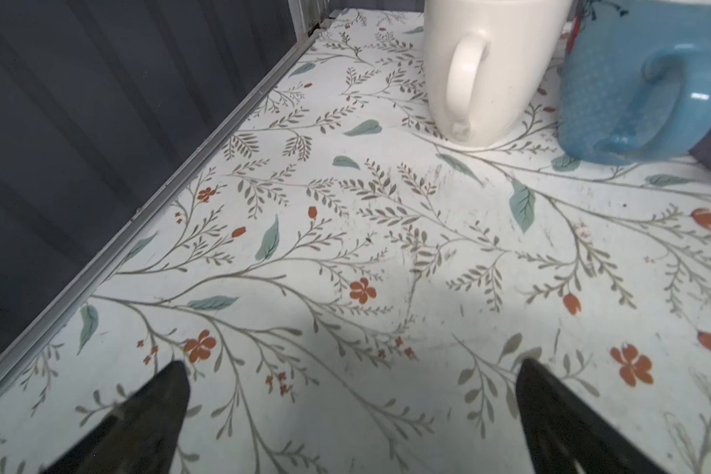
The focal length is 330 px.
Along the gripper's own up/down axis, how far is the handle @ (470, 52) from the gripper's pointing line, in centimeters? 7.2 up
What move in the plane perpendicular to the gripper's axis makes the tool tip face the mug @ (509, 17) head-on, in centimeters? 8.3 to the right, then 8.6 up
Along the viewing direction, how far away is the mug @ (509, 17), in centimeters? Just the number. 16.9
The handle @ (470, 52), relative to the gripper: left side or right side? right
